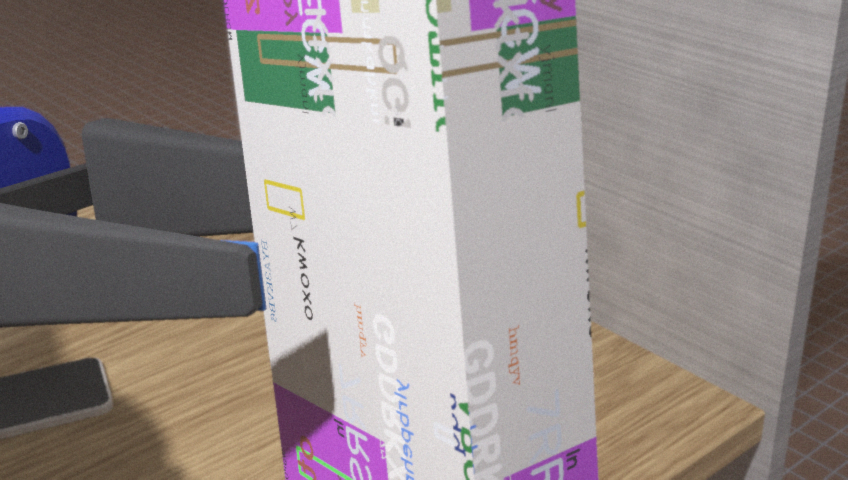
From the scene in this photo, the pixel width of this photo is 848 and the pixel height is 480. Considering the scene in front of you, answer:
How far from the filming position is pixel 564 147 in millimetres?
231

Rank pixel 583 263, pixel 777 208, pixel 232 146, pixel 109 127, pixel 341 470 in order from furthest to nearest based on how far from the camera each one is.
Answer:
pixel 777 208 → pixel 109 127 → pixel 232 146 → pixel 341 470 → pixel 583 263

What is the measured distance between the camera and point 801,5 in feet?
2.20

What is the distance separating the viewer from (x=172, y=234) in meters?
0.25

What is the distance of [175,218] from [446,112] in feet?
0.51

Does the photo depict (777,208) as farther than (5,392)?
No

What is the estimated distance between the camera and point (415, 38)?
0.21m

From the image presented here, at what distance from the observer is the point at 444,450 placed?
23.8cm

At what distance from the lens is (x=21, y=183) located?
33.7cm

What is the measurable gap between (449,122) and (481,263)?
3.0cm

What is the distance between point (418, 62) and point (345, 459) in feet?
0.36

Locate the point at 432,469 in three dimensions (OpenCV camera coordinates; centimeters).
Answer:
(0.2, 5.0, 24.3)

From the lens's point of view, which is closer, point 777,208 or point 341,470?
point 341,470

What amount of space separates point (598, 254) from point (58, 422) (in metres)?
0.42

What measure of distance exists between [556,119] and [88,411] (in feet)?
2.13

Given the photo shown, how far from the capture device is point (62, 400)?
0.81m

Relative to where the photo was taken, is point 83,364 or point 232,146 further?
point 83,364

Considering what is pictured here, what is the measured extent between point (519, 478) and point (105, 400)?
629 mm

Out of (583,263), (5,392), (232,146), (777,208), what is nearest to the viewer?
(583,263)

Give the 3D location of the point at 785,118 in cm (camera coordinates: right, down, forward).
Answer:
(22.8, -7.6, 70.6)

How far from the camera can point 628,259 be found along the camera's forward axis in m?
0.85

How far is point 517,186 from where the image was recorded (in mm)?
225

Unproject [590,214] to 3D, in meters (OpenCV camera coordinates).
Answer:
(0.129, -0.020, 0.869)
